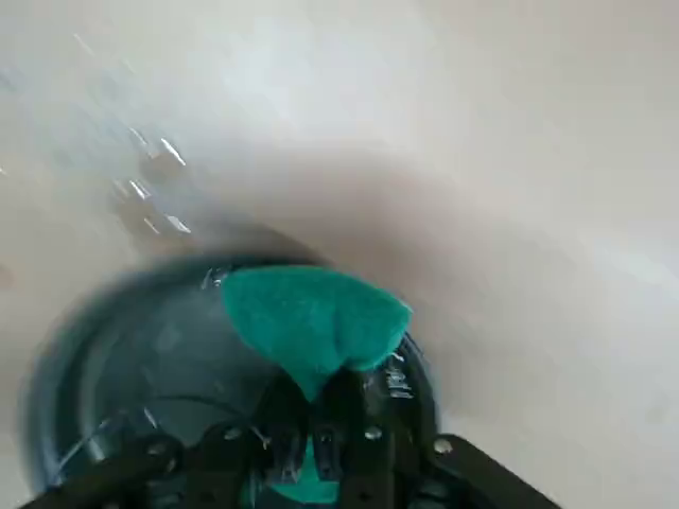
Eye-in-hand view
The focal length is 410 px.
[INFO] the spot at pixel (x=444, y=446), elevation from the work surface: 8.5 cm
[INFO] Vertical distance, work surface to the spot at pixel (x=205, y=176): 0.0 cm
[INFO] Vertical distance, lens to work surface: 16.8 cm
